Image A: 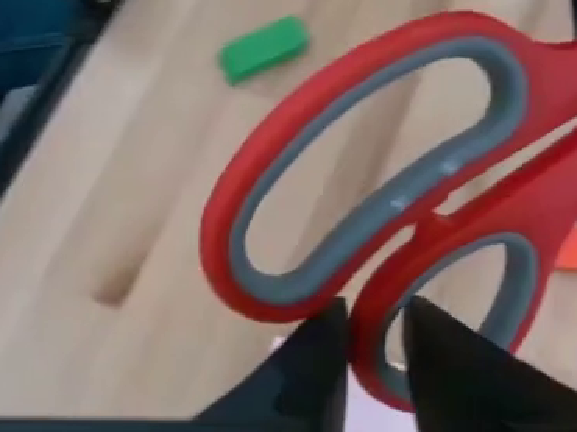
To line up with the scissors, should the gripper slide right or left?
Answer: right
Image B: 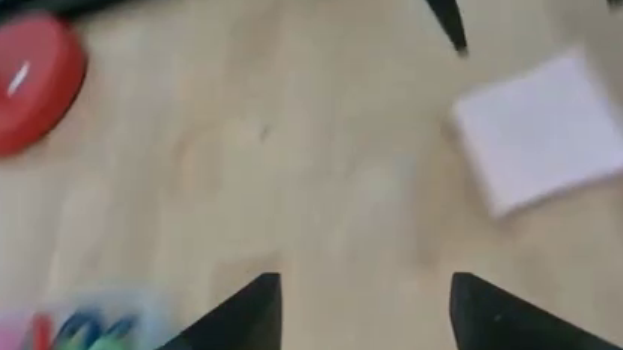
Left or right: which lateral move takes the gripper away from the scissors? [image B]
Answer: right
